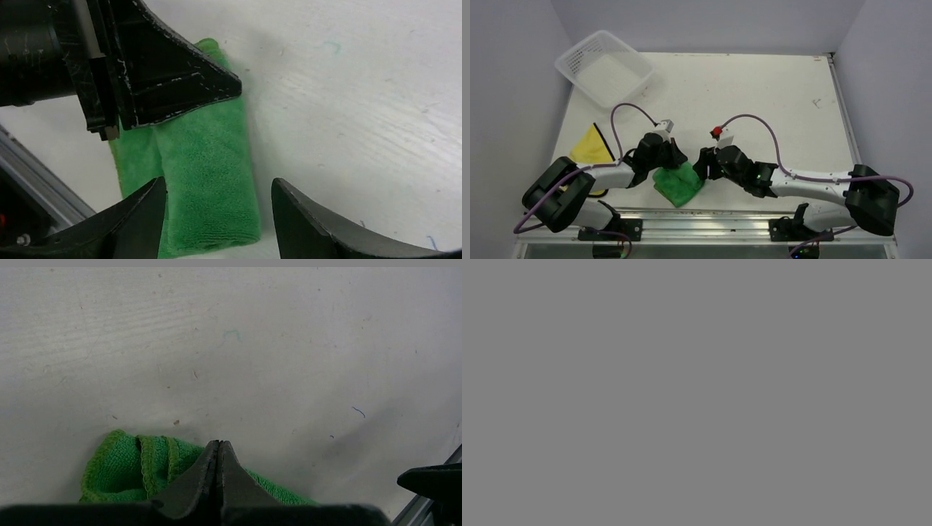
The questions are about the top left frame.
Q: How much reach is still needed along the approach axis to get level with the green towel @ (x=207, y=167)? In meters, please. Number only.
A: 0.033
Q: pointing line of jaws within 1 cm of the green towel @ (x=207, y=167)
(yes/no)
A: No.
